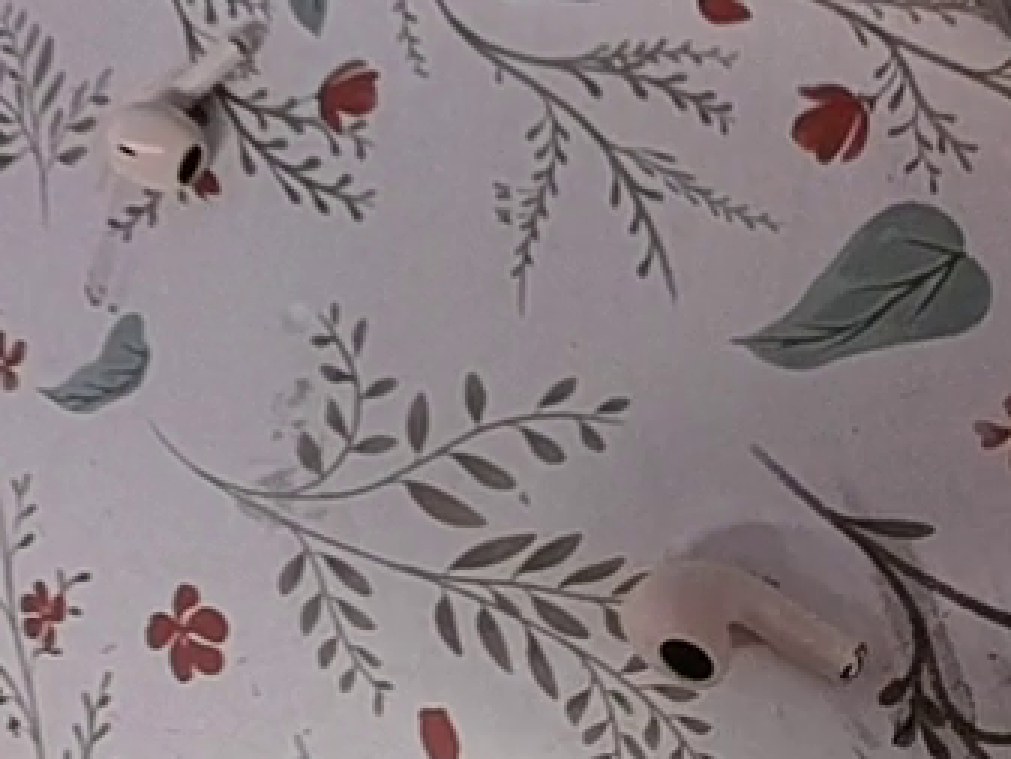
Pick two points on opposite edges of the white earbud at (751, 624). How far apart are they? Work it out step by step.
True size ≈ 2.8 cm
Opposite edges: (625, 624), (832, 624)
Apparent size = 832 - 625 = 207 px
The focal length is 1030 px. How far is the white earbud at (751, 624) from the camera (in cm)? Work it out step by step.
Distance from the camera = focal length · true size / apparent size = 1030 · 2.8 / 207 = 13.9 cm
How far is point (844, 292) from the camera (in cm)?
13.3
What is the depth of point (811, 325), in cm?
13.4
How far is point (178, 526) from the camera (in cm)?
16.3
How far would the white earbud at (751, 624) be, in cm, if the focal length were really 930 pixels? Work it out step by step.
Distance from the camera = focal length · true size / apparent size = 930 · 2.8 / 207 = 12.6 cm
